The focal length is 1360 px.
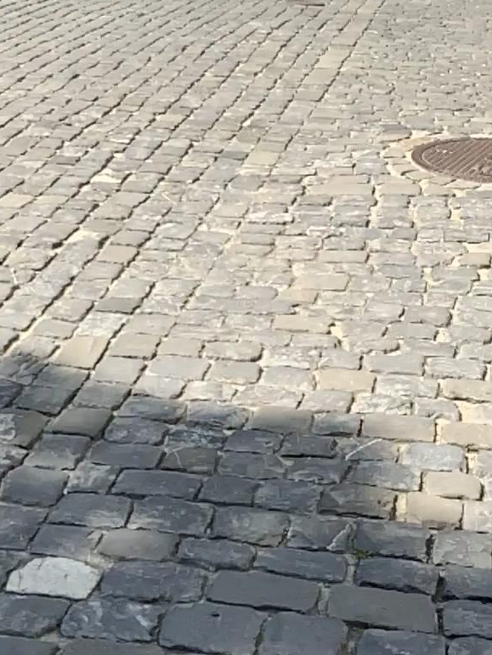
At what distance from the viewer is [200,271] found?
4292 millimetres

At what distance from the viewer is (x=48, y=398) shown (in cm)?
340

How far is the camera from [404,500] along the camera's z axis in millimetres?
2951

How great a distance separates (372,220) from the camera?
4.79 meters

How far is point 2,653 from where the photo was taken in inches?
95.3

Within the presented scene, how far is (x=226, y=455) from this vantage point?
3.13 m

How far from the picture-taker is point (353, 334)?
382 centimetres
